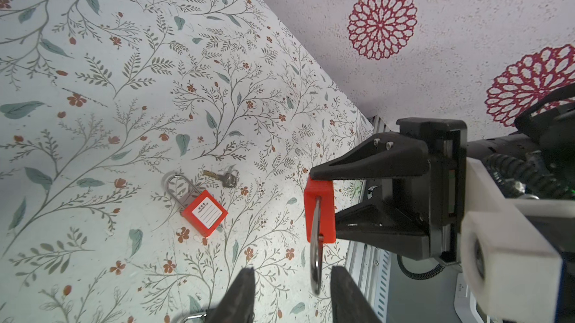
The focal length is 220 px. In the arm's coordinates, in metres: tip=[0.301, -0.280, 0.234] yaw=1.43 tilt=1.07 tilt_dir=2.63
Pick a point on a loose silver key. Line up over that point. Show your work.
Loose silver key: pixel (223, 177)
Where the gripper would land: (182, 281)
Gap right in the image ~ 0.029 m
Gap up in the image ~ 0.132 m
Image right, in the arm's axes = (cos(yaw), sin(yaw)) = (cos(1.43), sin(1.43)) = (0.140, 0.990)
Image up, in the arm's axes = (-sin(yaw), cos(yaw)) = (-0.990, 0.140)
Move = gap right * image right + gap up * image up = 0.029 * (0.140, 0.990) + 0.132 * (-0.990, 0.140) = (-0.127, 0.047) m
New position = tip + move = (0.301, -0.280) + (-0.127, 0.047) = (0.174, -0.233) m
Length of the move = sqrt((-0.127)**2 + 0.047**2) = 0.135 m
Lined up already (within 0.02 m)? 0.135 >= 0.02, so no
